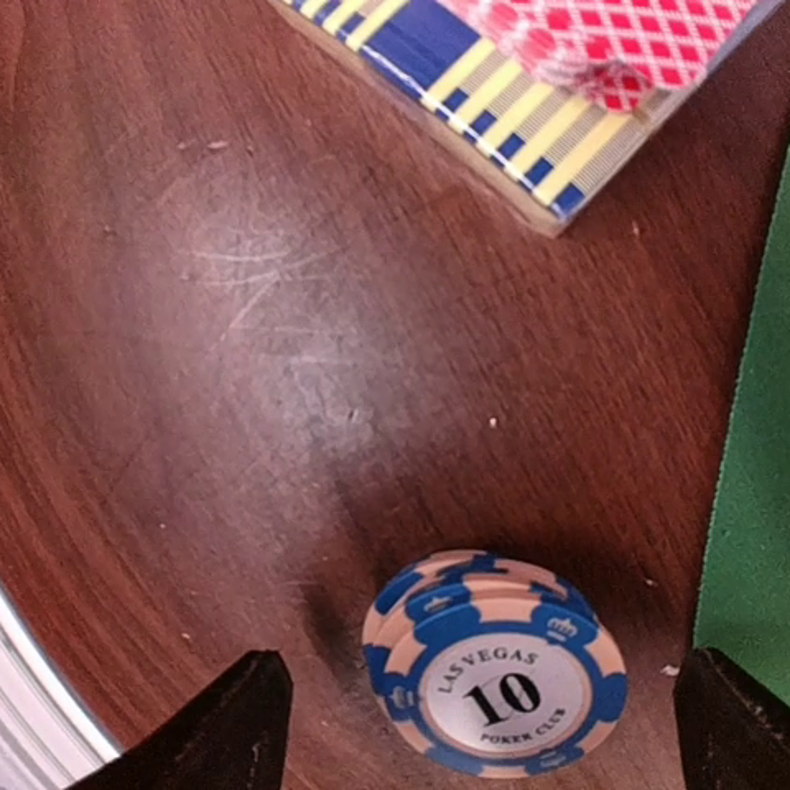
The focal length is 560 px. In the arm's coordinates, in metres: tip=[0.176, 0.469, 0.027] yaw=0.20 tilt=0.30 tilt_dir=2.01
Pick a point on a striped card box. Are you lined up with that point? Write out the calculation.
Striped card box: pixel (483, 116)
Spot straight below the gripper: (483, 690)
Gap right in the image ≈ 0.003 m
Gap up in the image ≈ 0.093 m
Image right, in the arm's axes = (cos(yaw), sin(yaw)) = (cos(0.20), sin(0.20)) = (0.980, 0.199)
Image up, in the arm's axes = (-sin(yaw), cos(yaw)) = (-0.199, 0.980)
Move = gap right * image right + gap up * image up = 0.003 * (0.980, 0.199) + 0.093 * (-0.199, 0.980) = (-0.016, 0.092) m
New position = tip + move = (0.176, 0.469) + (-0.016, 0.092) = (0.160, 0.561) m
Length of the move = sqrt((-0.016)^2 + 0.092^2) = 0.093 m
Lined up (within 0.02 m)? 0.093 >= 0.02, so no
